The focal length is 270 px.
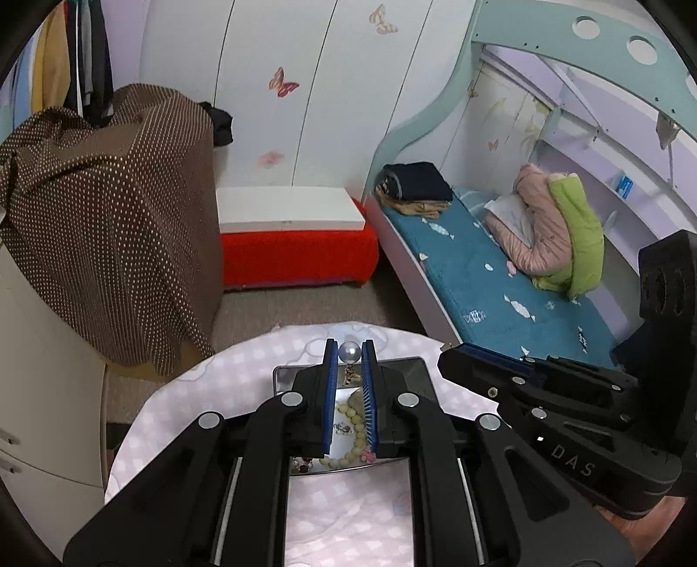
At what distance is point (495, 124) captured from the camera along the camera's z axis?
46.56 inches

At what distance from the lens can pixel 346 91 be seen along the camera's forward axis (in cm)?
93.3

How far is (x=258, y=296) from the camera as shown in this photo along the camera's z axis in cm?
117.6

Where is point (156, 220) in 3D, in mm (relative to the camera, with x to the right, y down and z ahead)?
(-351, -108, 385)

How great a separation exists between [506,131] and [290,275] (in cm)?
149.7

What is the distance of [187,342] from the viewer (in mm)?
605

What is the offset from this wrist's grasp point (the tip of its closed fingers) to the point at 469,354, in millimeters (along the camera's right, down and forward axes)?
(65, 5, 0)

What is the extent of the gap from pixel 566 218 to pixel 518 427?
4.200 ft

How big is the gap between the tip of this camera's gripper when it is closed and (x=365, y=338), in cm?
20.4

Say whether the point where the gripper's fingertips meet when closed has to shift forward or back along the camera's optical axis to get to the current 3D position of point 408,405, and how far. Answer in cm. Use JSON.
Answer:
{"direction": "back", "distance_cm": 5.5}

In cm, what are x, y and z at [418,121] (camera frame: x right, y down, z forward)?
(33.3, -76.4, 109.4)

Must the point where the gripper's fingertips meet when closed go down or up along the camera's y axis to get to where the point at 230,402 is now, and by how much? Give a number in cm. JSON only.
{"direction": "down", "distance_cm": 9.0}

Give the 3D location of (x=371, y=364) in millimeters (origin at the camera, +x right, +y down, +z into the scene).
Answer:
(9, 33, 101)

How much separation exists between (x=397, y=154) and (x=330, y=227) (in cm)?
52.6

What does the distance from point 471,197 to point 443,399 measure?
1404 mm

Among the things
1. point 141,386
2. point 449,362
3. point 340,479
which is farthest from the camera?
point 141,386

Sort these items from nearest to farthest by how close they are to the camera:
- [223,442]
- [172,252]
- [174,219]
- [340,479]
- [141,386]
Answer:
1. [223,442]
2. [340,479]
3. [172,252]
4. [174,219]
5. [141,386]

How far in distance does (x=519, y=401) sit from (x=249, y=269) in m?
1.070

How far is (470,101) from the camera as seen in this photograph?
105.8 cm

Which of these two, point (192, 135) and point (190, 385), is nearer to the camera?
point (190, 385)

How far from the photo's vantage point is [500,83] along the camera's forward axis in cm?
98.0

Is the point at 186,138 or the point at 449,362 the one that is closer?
the point at 449,362

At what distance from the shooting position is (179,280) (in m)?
0.472

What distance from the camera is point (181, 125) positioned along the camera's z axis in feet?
1.531

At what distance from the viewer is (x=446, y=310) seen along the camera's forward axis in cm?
83.5

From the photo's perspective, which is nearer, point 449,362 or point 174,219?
point 449,362

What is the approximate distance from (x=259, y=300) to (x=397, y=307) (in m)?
0.673
